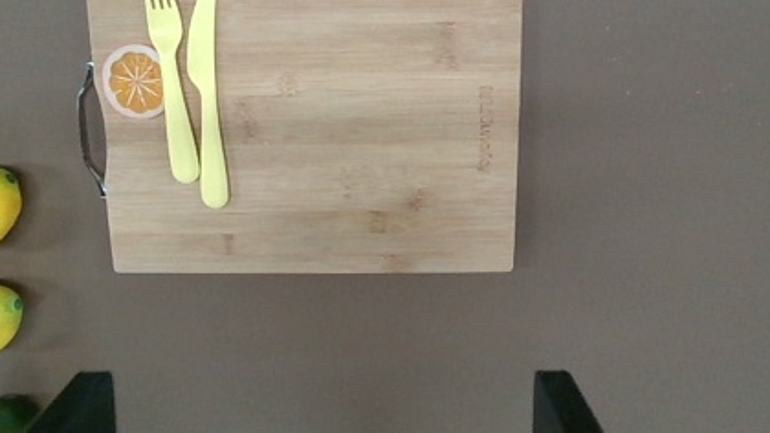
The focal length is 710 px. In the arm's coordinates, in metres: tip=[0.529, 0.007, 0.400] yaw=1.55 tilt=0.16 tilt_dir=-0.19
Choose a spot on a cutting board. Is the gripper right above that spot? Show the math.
Cutting board: pixel (371, 87)
Going straight down, the gripper lands at: (371, 71)
Error right in the picture ≈ 0.000 m
Error up in the picture ≈ -0.012 m
Picture right, in the arm's axes = (cos(yaw), sin(yaw)) = (cos(1.55), sin(1.55)) = (0.021, 1.000)
Picture up, in the arm's axes = (-sin(yaw), cos(yaw)) = (-1.000, 0.021)
Move = error right × picture right + error up × picture up = 0.000 × (0.021, 1.000) + (-0.012) × (-1.000, 0.021) = (0.012, 0.000) m
New position = tip + move = (0.529, 0.007) + (0.012, 0.000) = (0.541, 0.007) m
Length of the move = √(0.012² + 0.000²) = 0.012 m
Lined up (within 0.02 m)? 0.012 < 0.02, so yes
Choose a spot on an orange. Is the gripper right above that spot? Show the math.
Orange: pixel (131, 77)
Going straight down, the gripper lands at: (371, 71)
Error right in the picture ≈ -0.184 m
Error up in the picture ≈ -0.002 m
Picture right, in the arm's axes = (cos(yaw), sin(yaw)) = (cos(1.55), sin(1.55)) = (0.021, 1.000)
Picture up, in the arm's axes = (-sin(yaw), cos(yaw)) = (-1.000, 0.021)
Move = error right × picture right + error up × picture up = -0.184 × (0.021, 1.000) + (-0.002) × (-1.000, 0.021) = (-0.002, -0.184) m
New position = tip + move = (0.529, 0.007) + (-0.002, -0.184) = (0.527, -0.177) m
Length of the move = √((-0.002)² + (-0.184)²) = 0.184 m
Lined up (within 0.02 m)? 0.184 ≥ 0.02, so no
